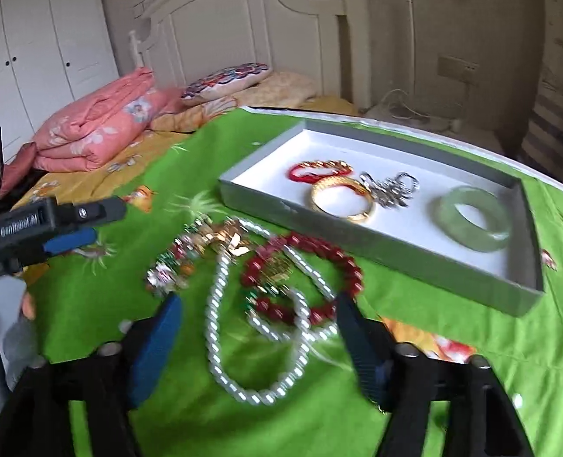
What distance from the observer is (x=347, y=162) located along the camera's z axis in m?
0.30

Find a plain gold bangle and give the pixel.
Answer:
[341,199]

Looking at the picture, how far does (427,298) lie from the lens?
16.3cm

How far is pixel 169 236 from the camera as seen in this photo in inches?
9.18

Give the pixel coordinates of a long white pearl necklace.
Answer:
(211, 334)

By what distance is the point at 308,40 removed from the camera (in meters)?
0.89

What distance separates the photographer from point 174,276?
18.8 centimetres

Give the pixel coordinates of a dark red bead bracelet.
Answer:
(326,259)

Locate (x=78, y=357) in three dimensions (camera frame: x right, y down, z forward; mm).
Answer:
(-150, 98, 142)

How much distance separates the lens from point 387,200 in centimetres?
23.5

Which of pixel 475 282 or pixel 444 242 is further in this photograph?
pixel 444 242

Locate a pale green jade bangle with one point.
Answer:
(474, 219)

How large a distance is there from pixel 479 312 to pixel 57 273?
38.2 centimetres

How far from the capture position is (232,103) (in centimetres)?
81.6

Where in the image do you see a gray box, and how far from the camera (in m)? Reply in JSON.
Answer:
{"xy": [378, 242], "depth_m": 0.177}

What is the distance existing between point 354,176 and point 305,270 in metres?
0.14

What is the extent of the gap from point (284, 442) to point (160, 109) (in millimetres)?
1270

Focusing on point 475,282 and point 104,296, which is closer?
point 475,282

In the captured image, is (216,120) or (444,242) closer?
(444,242)

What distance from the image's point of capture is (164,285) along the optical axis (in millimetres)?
185

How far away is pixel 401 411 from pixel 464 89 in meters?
1.08

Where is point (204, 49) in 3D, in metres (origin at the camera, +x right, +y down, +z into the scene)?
(-0.383, -0.946, 1.138)
